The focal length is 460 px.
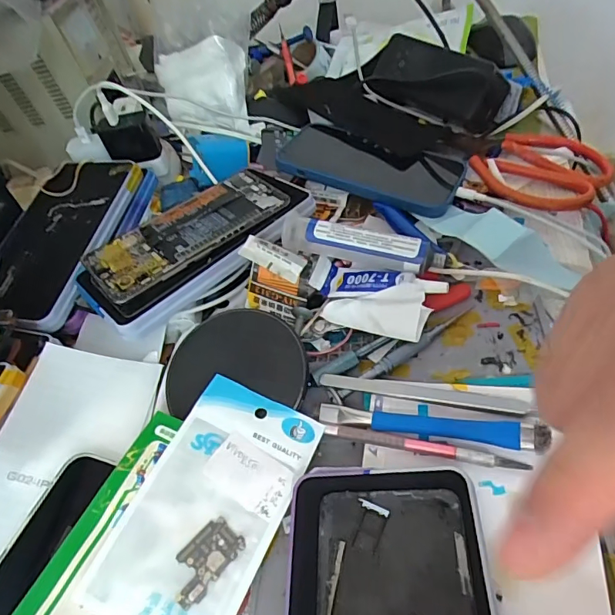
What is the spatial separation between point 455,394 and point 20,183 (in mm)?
510

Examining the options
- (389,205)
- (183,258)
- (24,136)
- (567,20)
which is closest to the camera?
(183,258)

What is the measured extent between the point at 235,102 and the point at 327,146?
0.408 ft

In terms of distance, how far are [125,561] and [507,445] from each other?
0.216 m

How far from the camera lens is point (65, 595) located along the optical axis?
9.22 inches

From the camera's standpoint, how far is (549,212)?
382 mm

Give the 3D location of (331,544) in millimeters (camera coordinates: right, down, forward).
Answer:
(13, 124, 241)

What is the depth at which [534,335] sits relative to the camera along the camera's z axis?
31.0 centimetres

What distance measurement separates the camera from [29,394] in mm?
306

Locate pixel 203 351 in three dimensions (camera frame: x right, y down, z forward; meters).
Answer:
(-0.073, 0.031, 0.323)

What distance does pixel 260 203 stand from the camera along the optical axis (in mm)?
389

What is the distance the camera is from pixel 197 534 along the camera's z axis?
253mm

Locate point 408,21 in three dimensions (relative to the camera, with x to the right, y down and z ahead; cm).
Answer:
(12.1, -34.3, 55.0)

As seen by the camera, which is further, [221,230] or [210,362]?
[221,230]

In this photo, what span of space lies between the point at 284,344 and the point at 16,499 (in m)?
0.186

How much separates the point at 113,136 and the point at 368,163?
256mm

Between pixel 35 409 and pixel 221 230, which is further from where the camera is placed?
pixel 221 230

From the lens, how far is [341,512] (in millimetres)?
251

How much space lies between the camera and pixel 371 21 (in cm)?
60.7

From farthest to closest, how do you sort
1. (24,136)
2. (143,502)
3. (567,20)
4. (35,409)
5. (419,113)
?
1. (567,20)
2. (24,136)
3. (419,113)
4. (35,409)
5. (143,502)

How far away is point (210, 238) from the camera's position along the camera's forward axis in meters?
0.360

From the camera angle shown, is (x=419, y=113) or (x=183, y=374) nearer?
(x=183, y=374)

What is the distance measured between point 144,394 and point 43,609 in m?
0.130
